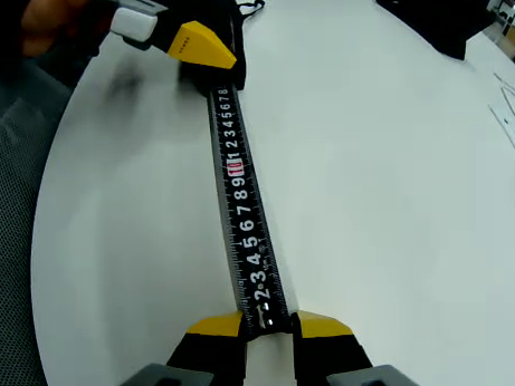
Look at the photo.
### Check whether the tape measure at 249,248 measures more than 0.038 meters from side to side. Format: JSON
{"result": false}

